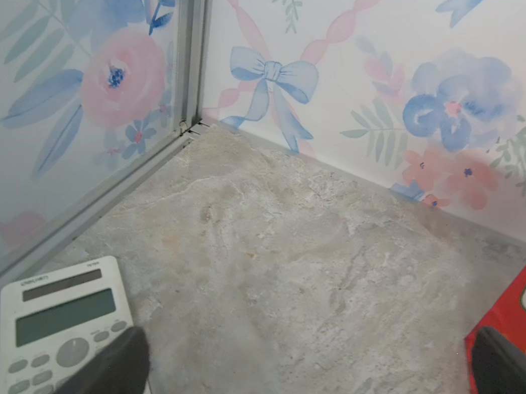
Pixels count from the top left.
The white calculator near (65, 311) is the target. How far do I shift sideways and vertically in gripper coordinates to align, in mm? 183 millimetres to the left; 126 millimetres down
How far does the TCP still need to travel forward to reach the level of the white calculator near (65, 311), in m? around 0.116 metres
